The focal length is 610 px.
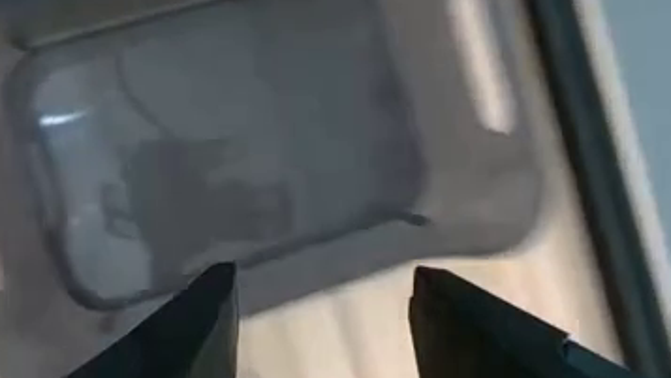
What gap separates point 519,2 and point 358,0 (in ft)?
0.270

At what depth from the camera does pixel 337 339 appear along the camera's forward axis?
29.0cm

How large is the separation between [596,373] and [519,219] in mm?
249

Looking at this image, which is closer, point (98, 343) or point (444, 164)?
point (98, 343)

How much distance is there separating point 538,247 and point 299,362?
5.18 inches

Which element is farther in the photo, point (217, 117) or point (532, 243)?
point (532, 243)

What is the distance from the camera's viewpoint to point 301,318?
28.4cm

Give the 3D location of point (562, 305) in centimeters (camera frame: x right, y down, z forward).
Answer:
(11.4, 5.9, 32.1)

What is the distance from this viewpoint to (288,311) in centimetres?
28.2

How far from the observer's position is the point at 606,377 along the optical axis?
0.226ft

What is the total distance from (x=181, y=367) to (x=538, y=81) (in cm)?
28.1

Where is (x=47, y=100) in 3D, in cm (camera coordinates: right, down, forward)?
(-12.4, -3.8, 25.0)

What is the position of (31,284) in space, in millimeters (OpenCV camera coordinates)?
(-132, 42, 252)

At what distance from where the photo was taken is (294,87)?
278 millimetres

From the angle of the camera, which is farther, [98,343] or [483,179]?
[483,179]

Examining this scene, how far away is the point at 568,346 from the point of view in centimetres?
7.6

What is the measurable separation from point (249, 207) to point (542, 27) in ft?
0.549

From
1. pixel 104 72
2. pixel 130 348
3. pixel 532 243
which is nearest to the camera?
pixel 130 348

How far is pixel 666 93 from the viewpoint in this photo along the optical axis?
1.052 metres

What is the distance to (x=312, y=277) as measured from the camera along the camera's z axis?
285 mm

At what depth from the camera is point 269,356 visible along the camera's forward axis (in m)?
0.281

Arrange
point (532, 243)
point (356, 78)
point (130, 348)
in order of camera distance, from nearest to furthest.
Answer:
point (130, 348)
point (356, 78)
point (532, 243)

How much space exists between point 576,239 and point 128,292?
22.1cm
